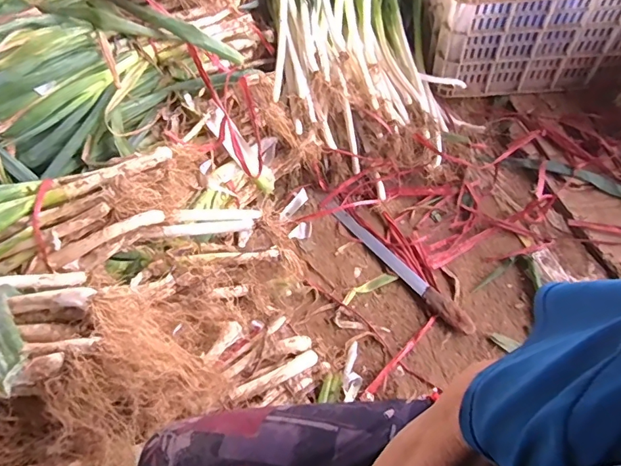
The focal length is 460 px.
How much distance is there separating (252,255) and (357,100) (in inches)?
17.40

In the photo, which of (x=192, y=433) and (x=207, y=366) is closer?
(x=192, y=433)

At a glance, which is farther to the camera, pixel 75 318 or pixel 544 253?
pixel 544 253

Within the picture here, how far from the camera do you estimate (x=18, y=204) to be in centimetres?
74.3

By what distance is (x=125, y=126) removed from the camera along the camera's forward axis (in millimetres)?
925

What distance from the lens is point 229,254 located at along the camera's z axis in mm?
850

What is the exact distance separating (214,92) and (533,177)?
2.464ft

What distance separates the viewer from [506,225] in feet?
3.374

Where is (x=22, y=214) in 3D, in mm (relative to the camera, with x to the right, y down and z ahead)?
(-450, -29, 737)

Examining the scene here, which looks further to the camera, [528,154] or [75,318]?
[528,154]

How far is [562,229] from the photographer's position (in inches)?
39.72

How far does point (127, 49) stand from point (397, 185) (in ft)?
2.100

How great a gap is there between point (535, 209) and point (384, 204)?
343 mm

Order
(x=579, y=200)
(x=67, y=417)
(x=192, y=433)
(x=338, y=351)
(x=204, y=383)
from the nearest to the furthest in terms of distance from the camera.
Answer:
(x=192, y=433), (x=67, y=417), (x=204, y=383), (x=338, y=351), (x=579, y=200)

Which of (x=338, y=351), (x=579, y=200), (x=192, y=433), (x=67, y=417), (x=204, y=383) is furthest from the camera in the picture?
(x=579, y=200)

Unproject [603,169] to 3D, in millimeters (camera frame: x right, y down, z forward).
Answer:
(677, -147, 1036)

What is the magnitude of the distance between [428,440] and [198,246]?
1.984ft

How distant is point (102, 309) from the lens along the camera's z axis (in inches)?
22.39

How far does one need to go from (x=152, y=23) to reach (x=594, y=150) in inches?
39.79

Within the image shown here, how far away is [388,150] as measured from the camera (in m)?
1.040

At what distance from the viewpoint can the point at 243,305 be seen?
2.764 feet

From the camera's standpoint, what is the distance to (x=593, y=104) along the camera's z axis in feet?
3.691

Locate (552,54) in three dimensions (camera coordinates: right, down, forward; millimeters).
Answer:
(585, -431, 1082)
